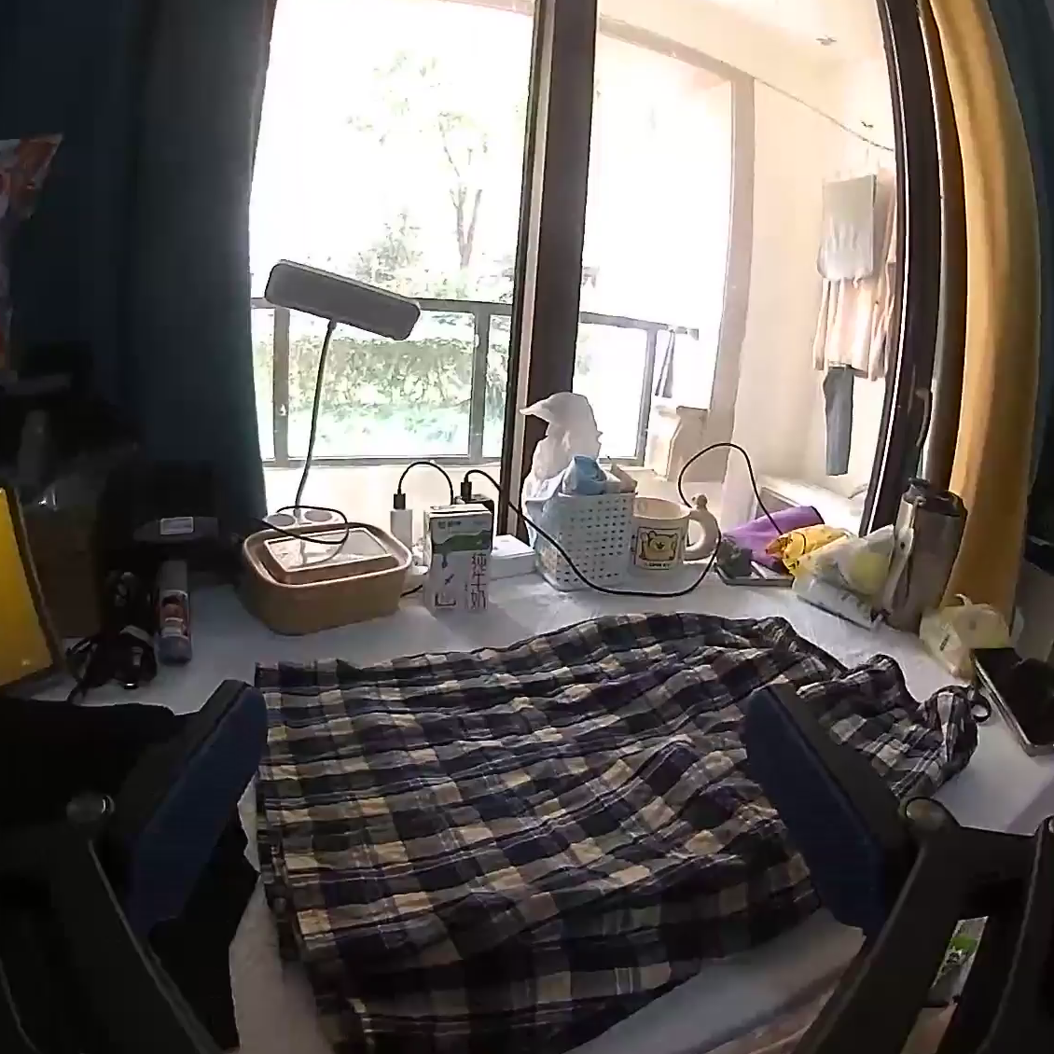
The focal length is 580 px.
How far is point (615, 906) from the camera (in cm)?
22.2
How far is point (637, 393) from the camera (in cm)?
244.5
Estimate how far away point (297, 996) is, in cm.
18.9
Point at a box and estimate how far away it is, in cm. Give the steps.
Position in the image: (457, 533)
Endpoints: (456, 610), (460, 504)
Size in pixels = sqrt((460 - 456)^2 + (610 - 504)^2) = 106 px
Actual size ≈ 11.2 cm
Depth = focal length * actual size / size in pixels = 580 * 11.2 / 106 = 61.3 cm
